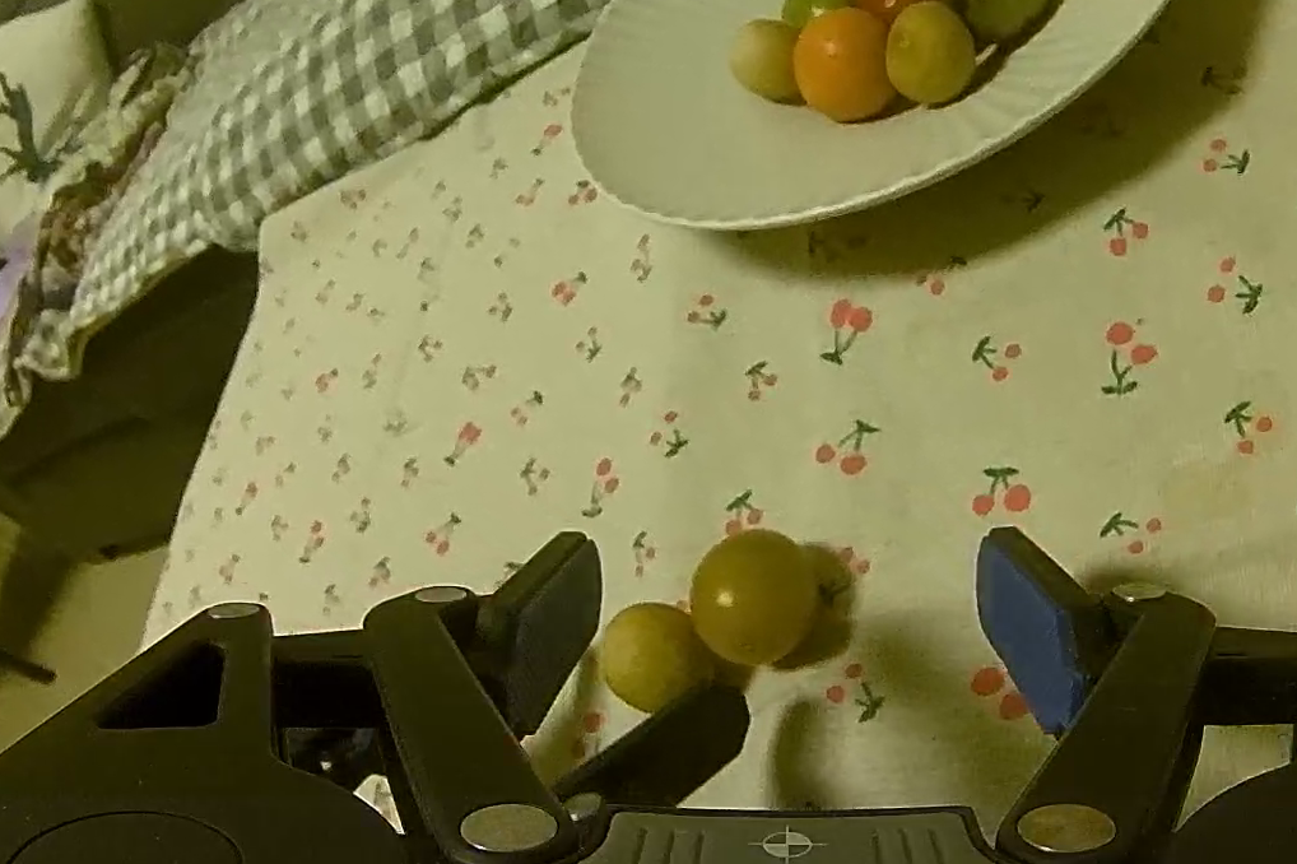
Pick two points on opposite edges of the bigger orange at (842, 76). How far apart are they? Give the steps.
Physical size ~ 3.3 cm
Edge pixels: (835, 10), (847, 122)
Size in the image = sqrt((847 - 835)**2 + (122 - 10)**2) = 113 px
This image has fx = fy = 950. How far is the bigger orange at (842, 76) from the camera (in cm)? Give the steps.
Depth = focal length * physical size / size in the image = 950 * 3.3 / 113 = 27.7 cm
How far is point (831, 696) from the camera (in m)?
0.192
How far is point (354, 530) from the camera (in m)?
0.318
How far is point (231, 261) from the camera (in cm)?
57.0
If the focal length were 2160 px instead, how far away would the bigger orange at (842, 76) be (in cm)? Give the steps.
Depth = focal length * physical size / size in the image = 2160 * 3.3 / 113 = 63.1 cm
